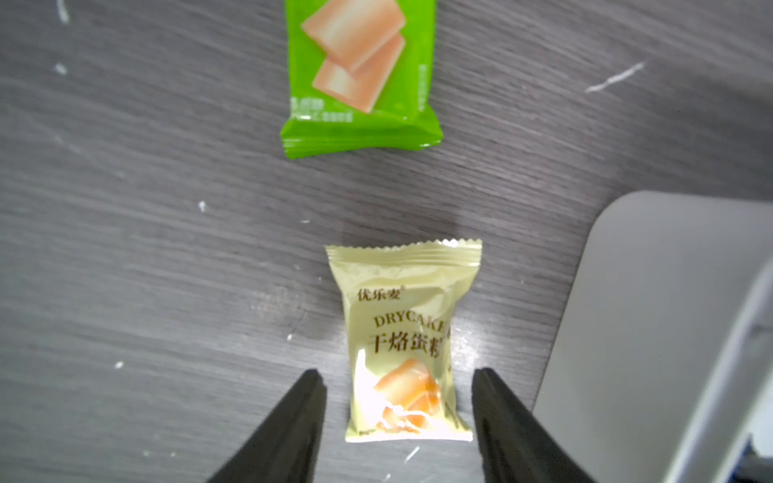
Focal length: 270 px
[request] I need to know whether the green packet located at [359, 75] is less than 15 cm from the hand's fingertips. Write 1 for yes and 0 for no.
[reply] 1
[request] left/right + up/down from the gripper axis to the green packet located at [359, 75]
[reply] Move the gripper 0.9 cm left and 9.1 cm up.
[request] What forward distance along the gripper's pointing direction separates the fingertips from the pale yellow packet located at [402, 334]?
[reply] 1.1 cm or so.
